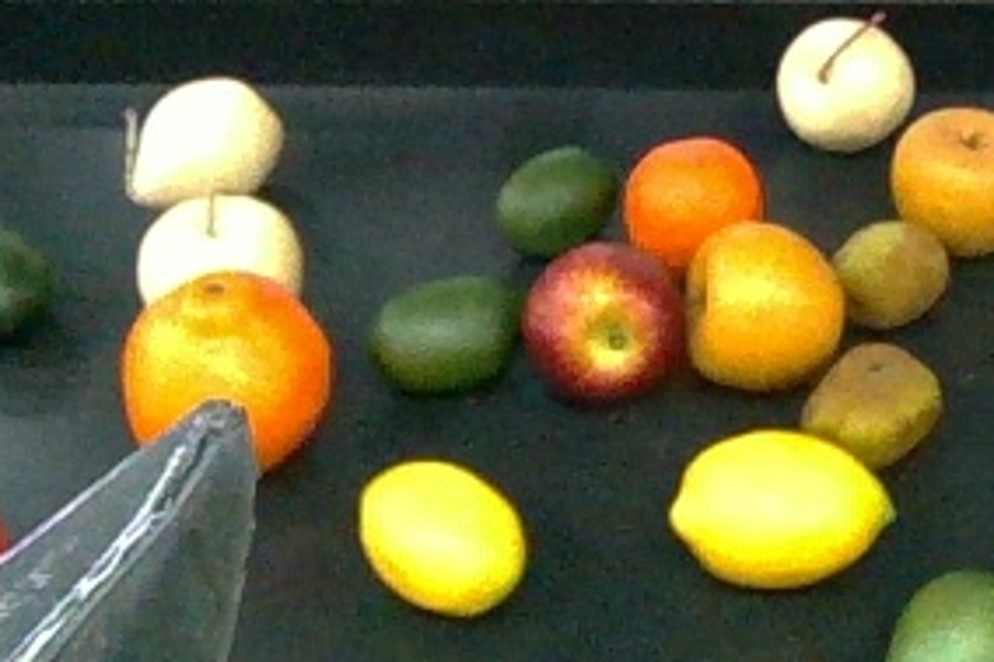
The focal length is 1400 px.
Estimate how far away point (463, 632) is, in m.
0.603
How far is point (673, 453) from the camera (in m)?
0.690
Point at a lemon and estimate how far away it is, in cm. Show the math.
Location: (778, 509)
Edge pixels: (673, 509), (890, 509)
Size in the image = 890 - 673 = 217 px
Physical size ~ 9.7 cm
Depth = focal length * physical size / size in the image = 1400 * 9.7 / 217 = 62.6 cm
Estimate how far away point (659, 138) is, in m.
0.969
